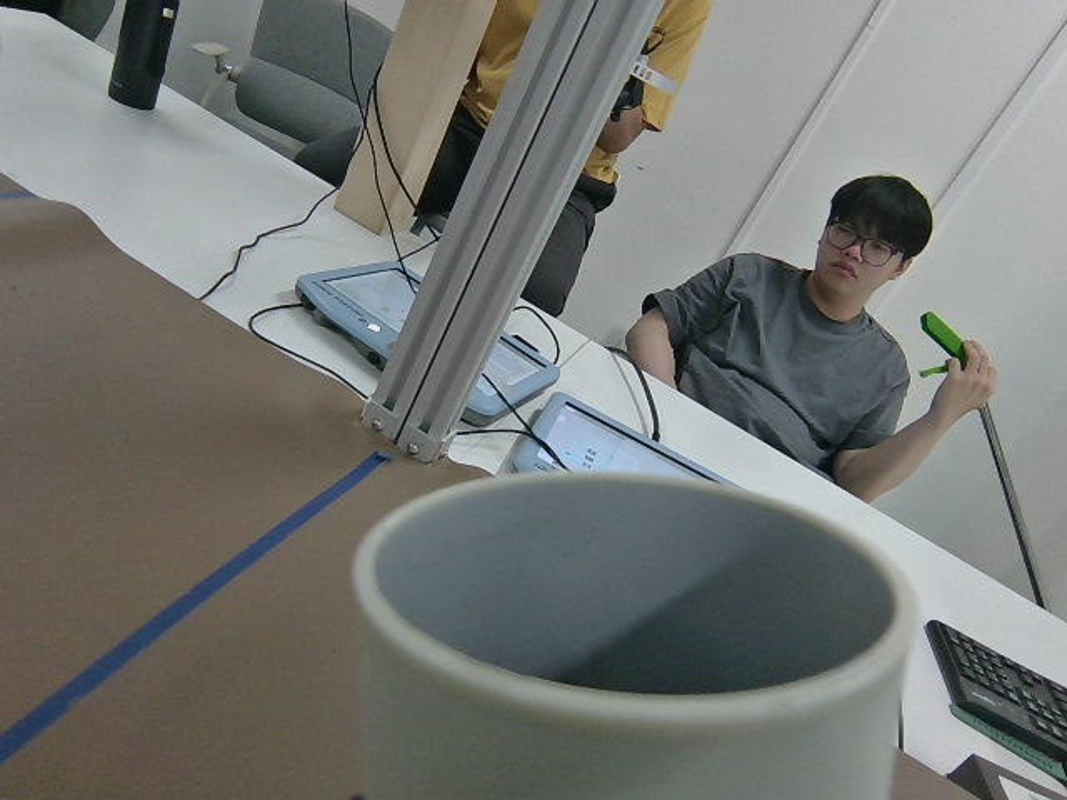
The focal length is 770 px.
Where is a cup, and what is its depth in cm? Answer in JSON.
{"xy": [579, 637], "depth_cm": 15.7}
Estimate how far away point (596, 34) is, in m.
0.448
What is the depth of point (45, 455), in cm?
43.6
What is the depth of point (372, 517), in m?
0.513
